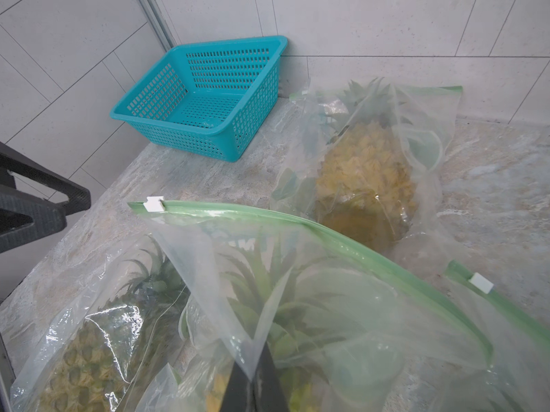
- What is the depth value of the spot at pixel (496, 288)?
- I'd say 27.1 cm.
- what depth is the spot at pixel (489, 115) at
- Close to 39.7 cm.
- What's nearer the camera in this picture, the spot at pixel (398, 14) or the spot at pixel (274, 85)?
- The nearer one is the spot at pixel (398, 14).
- Camera distance of the spot at pixel (12, 283)?
- The camera is 48.7 cm from the spot at pixel (12, 283).
